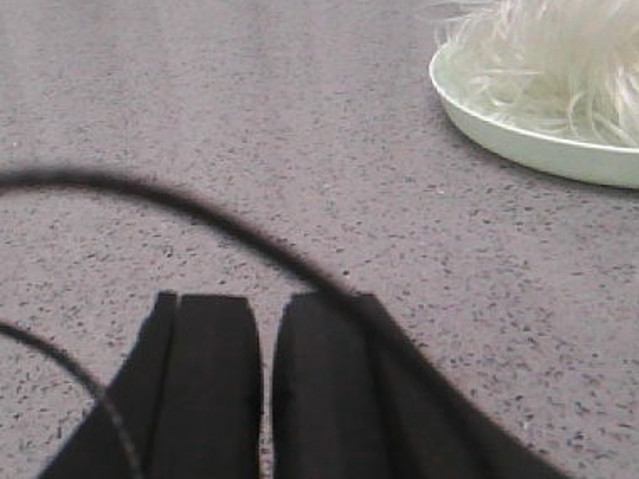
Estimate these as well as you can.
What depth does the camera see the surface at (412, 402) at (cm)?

9 cm.

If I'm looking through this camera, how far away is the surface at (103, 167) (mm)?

359 mm.

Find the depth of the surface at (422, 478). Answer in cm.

8 cm.

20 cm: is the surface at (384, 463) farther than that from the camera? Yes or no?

No.

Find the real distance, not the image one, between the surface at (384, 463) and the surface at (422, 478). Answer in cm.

1 cm.

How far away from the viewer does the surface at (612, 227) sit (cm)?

29 cm.

